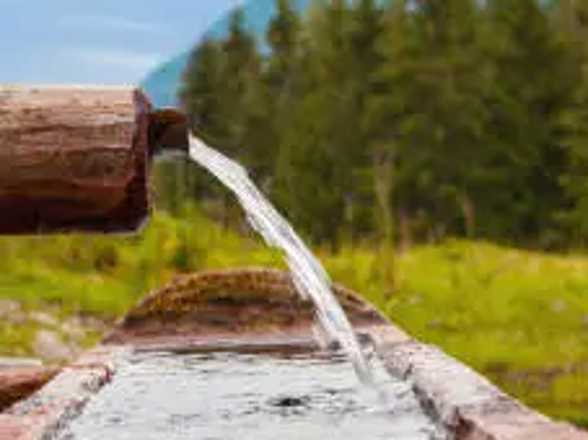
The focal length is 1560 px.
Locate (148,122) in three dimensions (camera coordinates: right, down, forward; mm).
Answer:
(-419, -281, 4490)

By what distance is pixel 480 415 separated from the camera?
3781mm

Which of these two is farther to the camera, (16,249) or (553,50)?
(553,50)

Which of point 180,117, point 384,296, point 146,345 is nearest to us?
point 180,117

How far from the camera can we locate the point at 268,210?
529 centimetres

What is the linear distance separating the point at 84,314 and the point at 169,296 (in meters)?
4.75

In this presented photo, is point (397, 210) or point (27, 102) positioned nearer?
point (27, 102)

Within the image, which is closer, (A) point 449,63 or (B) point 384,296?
(B) point 384,296

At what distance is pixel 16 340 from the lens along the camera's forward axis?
34.1 ft

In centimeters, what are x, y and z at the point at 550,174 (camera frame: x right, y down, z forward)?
(804, -144, 5002)

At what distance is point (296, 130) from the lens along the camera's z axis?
197ft

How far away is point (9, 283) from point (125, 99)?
8.22 metres

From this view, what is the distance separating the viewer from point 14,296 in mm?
11896

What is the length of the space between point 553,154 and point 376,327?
44266mm

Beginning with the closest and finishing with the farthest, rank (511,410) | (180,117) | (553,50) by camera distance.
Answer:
(511,410) → (180,117) → (553,50)

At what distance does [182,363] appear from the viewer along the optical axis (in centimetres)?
625

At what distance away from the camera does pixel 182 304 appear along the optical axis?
728 centimetres

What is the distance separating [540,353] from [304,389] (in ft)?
16.6

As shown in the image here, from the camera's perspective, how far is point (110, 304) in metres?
12.1

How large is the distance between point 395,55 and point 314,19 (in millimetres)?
8650

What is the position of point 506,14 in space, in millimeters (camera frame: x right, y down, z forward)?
(6654, -6486, 49700)

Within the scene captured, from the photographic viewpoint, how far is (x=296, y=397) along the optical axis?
523cm

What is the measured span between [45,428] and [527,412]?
1.23m
